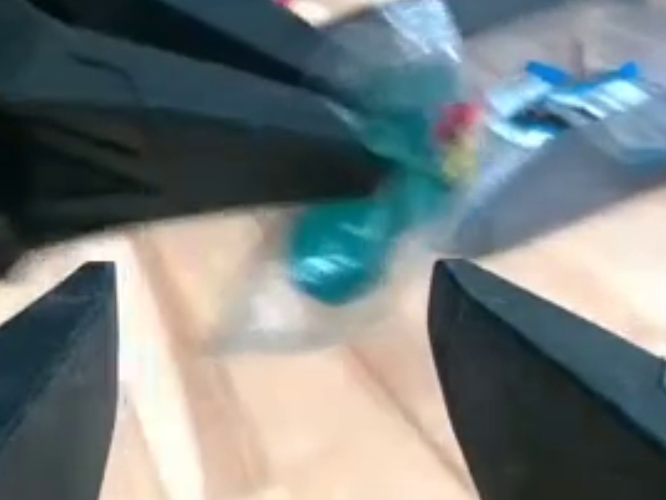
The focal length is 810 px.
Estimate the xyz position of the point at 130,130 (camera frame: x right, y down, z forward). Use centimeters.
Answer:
(-3.0, -1.8, 11.6)

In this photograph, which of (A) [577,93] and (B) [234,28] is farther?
(A) [577,93]

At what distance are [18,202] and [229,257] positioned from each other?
30.6 cm

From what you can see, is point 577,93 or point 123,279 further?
point 577,93

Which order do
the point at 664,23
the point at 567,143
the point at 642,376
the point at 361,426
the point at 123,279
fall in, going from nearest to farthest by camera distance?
the point at 642,376, the point at 361,426, the point at 567,143, the point at 123,279, the point at 664,23

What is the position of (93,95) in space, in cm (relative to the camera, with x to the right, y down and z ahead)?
(-3.4, -2.2, 11.2)

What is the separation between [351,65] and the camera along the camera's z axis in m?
0.113

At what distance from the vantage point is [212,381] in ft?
1.212

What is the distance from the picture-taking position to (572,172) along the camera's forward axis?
0.403 metres

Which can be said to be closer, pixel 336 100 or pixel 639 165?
pixel 336 100

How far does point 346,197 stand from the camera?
0.119 m

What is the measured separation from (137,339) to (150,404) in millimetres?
45

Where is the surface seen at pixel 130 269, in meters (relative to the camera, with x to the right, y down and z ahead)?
(-0.114, 0.011, 0.447)

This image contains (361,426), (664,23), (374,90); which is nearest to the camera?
(374,90)

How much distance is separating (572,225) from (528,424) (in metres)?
0.344

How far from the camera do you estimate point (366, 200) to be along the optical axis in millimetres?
119

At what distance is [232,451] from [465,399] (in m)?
0.251

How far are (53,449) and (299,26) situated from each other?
0.072m

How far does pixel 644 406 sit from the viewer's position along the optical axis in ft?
0.242

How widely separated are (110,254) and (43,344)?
15.71 inches

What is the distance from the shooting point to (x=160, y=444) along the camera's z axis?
13.63 inches

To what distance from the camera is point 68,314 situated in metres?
0.084

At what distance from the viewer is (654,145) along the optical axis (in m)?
0.414
